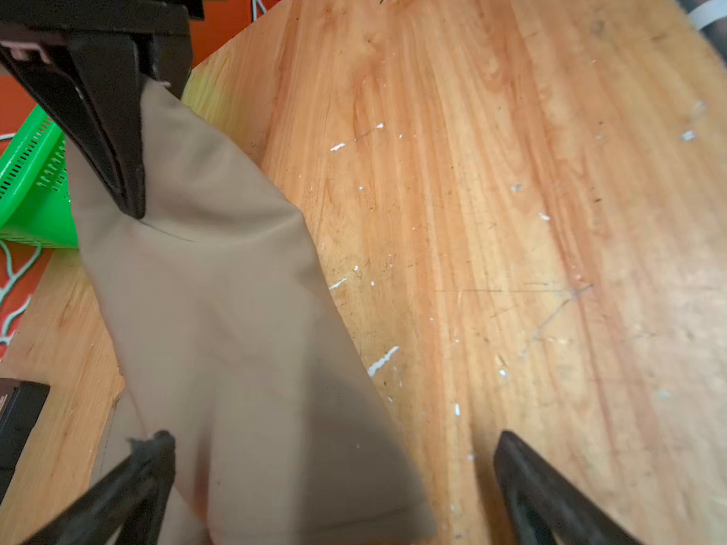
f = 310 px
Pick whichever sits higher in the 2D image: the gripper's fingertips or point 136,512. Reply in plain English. The gripper's fingertips are higher in the 2D image.
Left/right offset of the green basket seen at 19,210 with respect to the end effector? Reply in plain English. The lateral shift required before the jaws line up with the green basket seen at 19,210 is 0.319 metres left.
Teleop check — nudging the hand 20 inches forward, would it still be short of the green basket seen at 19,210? no
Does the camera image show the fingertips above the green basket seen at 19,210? No.
